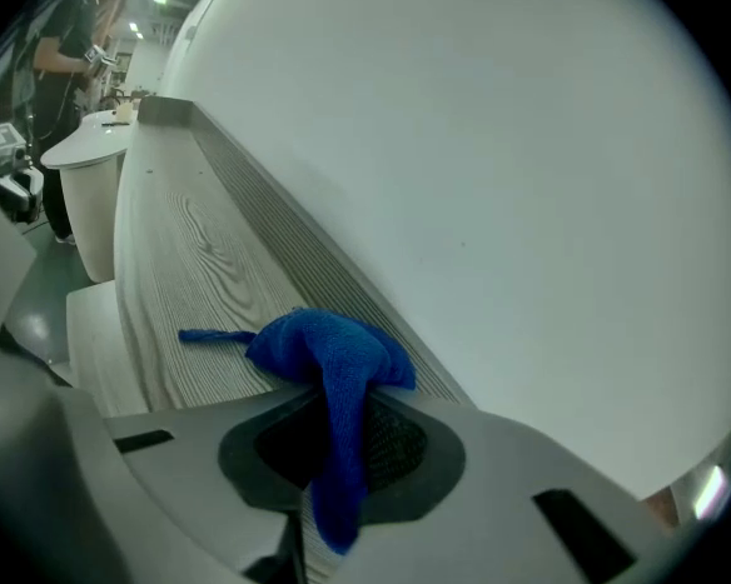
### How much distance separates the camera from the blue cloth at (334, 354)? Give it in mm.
Depth: 91 mm.

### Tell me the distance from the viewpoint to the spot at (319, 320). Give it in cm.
Its depth is about 9.8 cm.

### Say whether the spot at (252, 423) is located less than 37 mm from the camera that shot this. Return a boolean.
false

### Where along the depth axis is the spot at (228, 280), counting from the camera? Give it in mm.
About 112 mm.

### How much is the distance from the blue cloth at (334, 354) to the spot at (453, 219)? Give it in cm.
Best guess: 9.6 cm.

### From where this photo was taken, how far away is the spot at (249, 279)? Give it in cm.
I'd estimate 12.1 cm.

